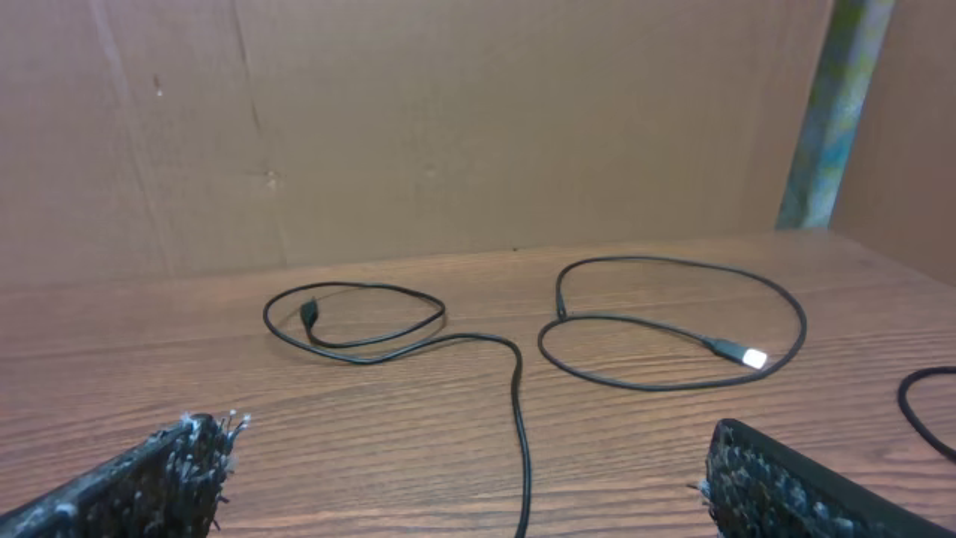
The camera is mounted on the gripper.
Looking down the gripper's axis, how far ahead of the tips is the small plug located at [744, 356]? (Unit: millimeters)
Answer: 269
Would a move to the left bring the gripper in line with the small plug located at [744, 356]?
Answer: No.
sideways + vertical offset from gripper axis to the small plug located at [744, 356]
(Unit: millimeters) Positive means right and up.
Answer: [227, -167]
